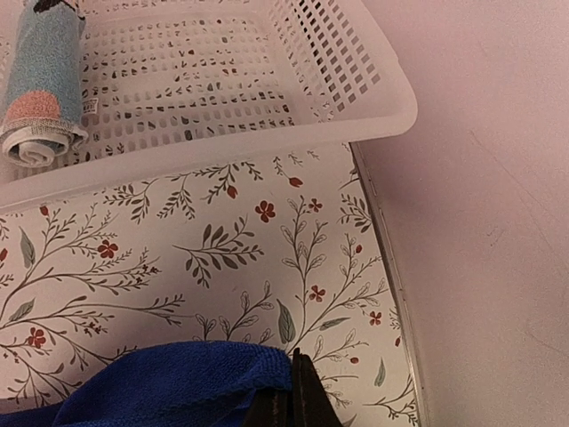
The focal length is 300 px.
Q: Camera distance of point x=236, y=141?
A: Approximately 5.4 inches
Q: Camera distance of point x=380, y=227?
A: Approximately 12.3 inches
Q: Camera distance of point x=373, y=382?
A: Approximately 9.1 inches
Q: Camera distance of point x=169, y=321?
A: Approximately 7.7 inches
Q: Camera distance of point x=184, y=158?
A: Approximately 5.0 inches
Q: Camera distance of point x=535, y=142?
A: Approximately 6.6 inches
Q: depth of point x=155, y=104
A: Approximately 9.2 inches
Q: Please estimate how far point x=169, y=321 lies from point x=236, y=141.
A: Approximately 5.5 inches
